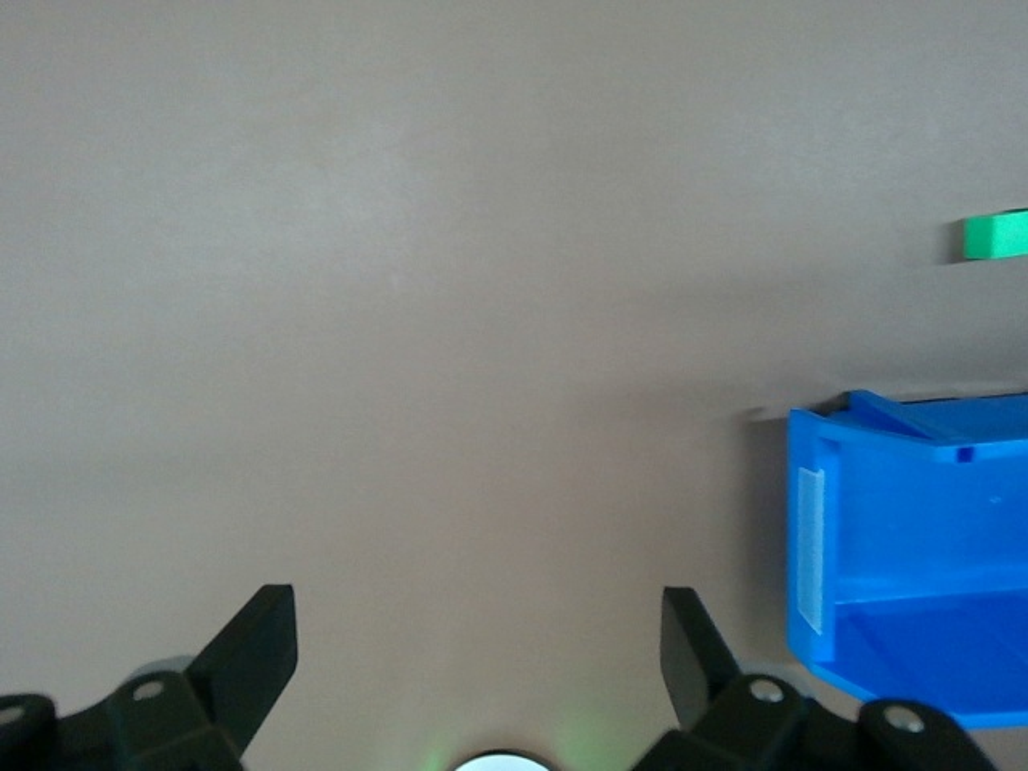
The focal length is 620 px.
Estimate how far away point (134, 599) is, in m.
0.651
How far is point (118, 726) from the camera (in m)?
0.096
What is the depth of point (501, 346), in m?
0.573
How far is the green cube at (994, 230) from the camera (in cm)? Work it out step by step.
Physical span ≈ 3.7 cm
Opposite edges: (994, 214), (994, 259)
Span in the image = 259 − 214 = 45 px
Distance from the camera = focal length × physical span ÷ span in the image = 620 × 3.7 ÷ 45 = 51.0 cm
